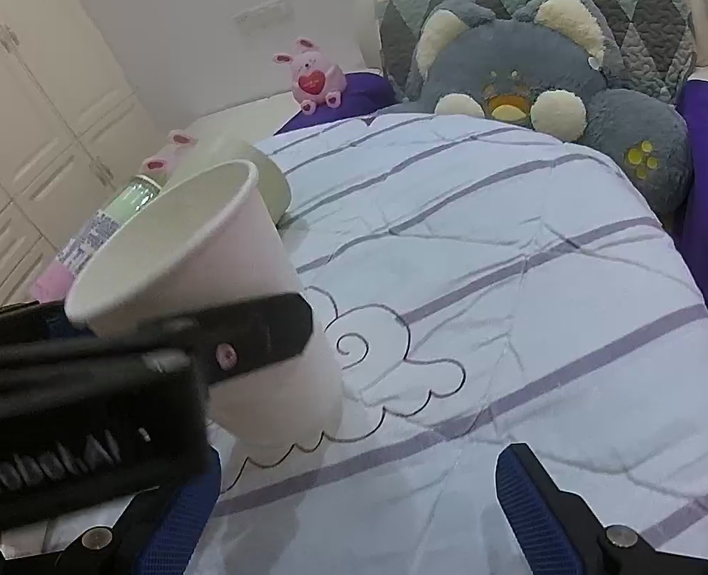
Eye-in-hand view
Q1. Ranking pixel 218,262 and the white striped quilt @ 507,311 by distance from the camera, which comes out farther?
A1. The white striped quilt @ 507,311.

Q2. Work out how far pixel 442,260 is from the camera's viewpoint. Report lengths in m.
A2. 0.21 metres, roughly.

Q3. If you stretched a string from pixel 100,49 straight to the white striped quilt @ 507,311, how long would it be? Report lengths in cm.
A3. Roughly 214 centimetres in a straight line.

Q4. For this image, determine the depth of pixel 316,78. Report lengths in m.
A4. 0.80 metres or so.

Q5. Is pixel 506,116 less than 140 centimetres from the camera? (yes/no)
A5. yes

